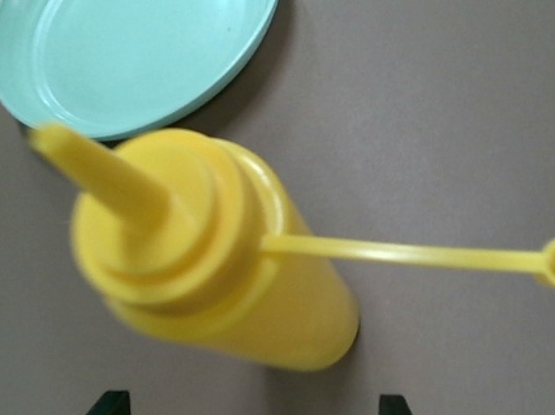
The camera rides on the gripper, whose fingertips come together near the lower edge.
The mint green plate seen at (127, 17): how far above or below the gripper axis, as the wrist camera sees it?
Up by 178 mm
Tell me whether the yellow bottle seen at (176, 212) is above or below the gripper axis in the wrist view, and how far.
Up by 70 mm
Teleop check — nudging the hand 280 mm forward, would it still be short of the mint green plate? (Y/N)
N
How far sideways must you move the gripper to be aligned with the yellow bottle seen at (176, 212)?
Left by 12 mm
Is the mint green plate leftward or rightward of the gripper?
Left
